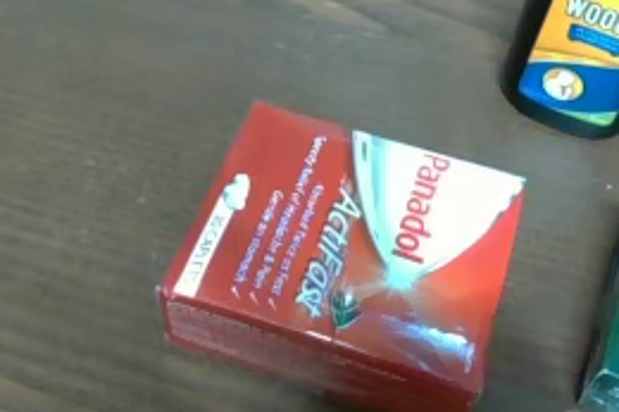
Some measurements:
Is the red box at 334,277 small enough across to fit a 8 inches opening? yes
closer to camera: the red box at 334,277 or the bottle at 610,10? the red box
